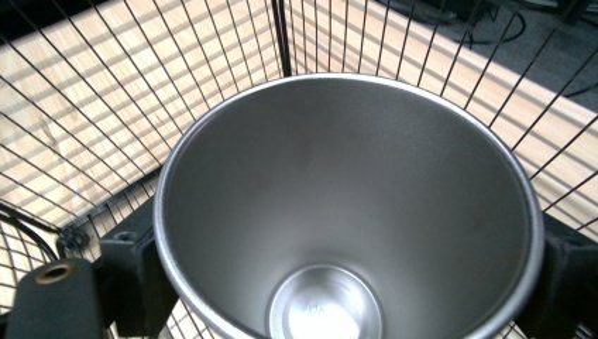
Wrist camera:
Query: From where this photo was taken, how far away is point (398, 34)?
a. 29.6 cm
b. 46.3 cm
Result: a
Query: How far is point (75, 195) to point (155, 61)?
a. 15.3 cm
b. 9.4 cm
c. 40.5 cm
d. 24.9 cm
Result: a
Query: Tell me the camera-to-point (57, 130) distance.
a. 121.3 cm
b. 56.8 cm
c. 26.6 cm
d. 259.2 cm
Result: c
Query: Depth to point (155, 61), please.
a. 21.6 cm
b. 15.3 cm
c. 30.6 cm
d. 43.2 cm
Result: c
